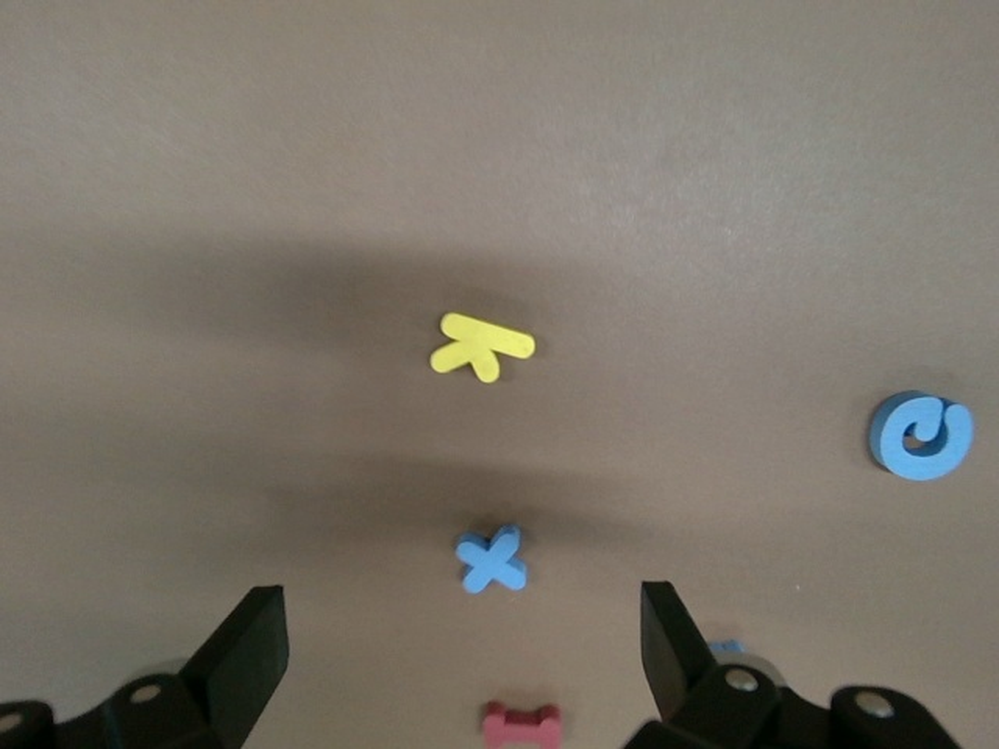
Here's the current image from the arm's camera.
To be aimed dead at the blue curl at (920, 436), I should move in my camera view up.
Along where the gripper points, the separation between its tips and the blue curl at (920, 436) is 5.2cm.
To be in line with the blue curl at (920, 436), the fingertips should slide 16.0cm right.
